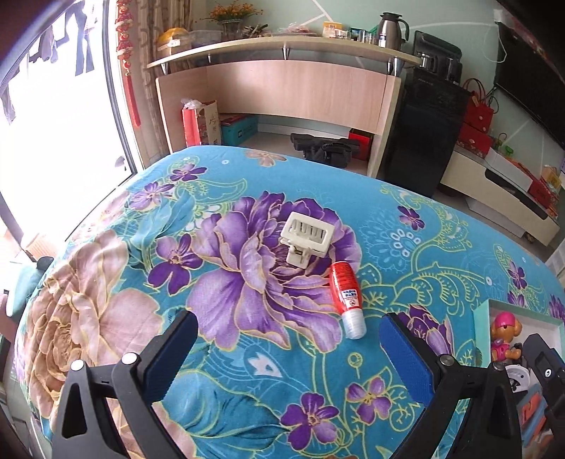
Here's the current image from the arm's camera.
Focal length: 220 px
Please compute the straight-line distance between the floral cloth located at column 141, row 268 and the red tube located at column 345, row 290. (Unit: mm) around 217 millimetres
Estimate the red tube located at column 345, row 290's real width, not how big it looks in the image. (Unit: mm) around 27 millimetres
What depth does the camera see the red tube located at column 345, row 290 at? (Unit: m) around 0.186 metres
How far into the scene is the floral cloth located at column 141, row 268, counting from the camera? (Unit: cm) around 20.5 centimetres
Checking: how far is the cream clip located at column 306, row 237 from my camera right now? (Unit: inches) around 8.7 inches
